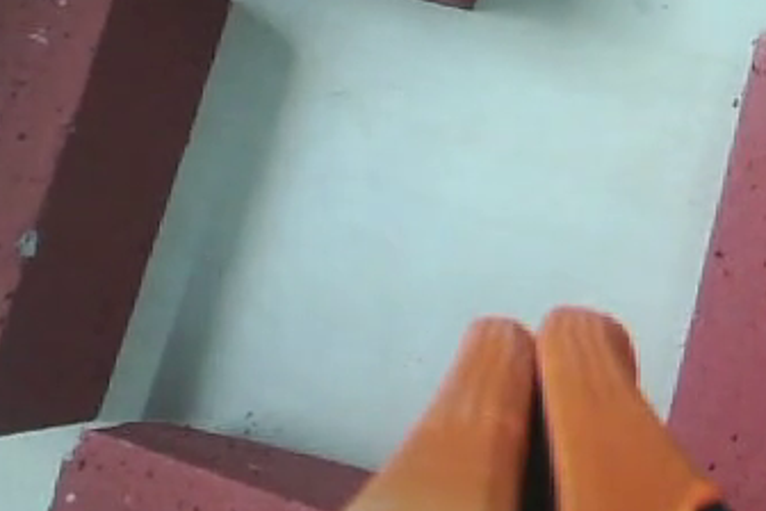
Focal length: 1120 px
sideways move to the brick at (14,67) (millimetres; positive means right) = -127
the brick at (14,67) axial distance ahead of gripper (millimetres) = 159
